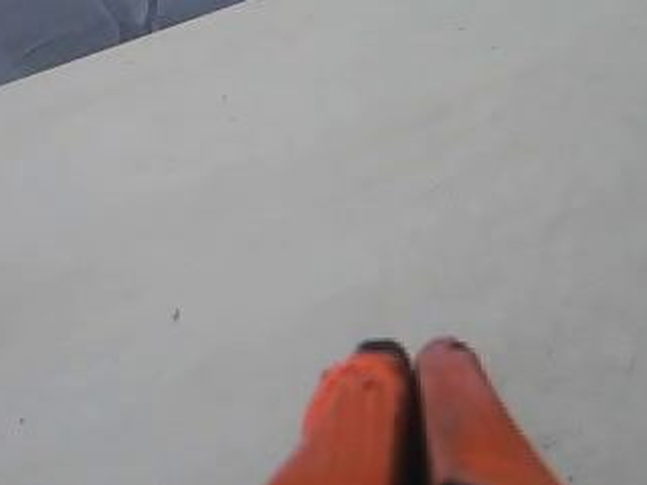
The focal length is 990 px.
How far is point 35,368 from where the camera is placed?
20.54 inches

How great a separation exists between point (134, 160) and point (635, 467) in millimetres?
337

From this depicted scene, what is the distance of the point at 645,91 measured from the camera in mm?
577

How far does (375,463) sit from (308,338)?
41.7 cm

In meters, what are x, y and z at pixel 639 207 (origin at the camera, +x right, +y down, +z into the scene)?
(0.169, -0.018, 0.521)

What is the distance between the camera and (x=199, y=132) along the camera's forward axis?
0.61 meters

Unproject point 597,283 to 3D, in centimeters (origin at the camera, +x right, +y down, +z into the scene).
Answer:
(13.8, 2.1, 49.6)

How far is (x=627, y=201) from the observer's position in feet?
1.73

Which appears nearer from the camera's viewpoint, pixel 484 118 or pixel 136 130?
pixel 484 118

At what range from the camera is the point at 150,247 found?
561 mm

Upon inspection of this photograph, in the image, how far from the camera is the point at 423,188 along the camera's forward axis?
555mm

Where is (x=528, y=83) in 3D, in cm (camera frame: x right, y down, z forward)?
(12.6, -9.7, 59.6)

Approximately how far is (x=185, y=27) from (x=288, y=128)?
0.14 m

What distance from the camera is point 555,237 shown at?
518mm

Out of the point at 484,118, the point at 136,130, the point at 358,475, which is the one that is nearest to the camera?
the point at 358,475

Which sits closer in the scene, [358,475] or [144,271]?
[358,475]

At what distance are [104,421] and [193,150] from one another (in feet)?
0.59

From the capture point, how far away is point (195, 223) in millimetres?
566

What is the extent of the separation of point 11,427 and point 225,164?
0.18 metres

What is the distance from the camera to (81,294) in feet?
1.80

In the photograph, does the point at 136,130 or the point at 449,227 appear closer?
the point at 449,227

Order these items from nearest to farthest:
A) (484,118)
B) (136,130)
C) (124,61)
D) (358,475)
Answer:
(358,475), (484,118), (136,130), (124,61)

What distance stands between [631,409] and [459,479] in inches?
15.37
